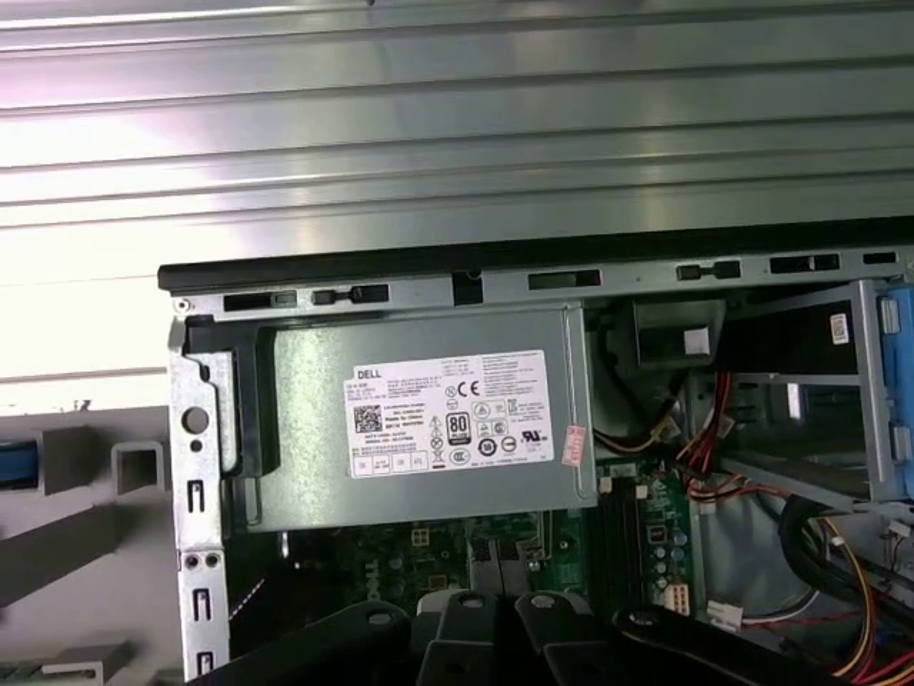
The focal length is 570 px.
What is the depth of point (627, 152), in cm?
38.3
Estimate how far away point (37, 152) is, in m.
0.375
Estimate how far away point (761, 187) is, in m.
0.385
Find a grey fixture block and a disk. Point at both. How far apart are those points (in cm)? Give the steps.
Grey fixture block: pixel (130, 463), depth ≈ 33.1 cm
Disk: pixel (12, 466), depth ≈ 31.0 cm
Gap in the image plane ≈ 5.4 cm
Depth gap = 33.1 - 31.0 = 2.1 cm
Straight-line distance = √(gap in the image plane² + depth gap²) = √(5.4² + 2.1²) = 5.8 cm
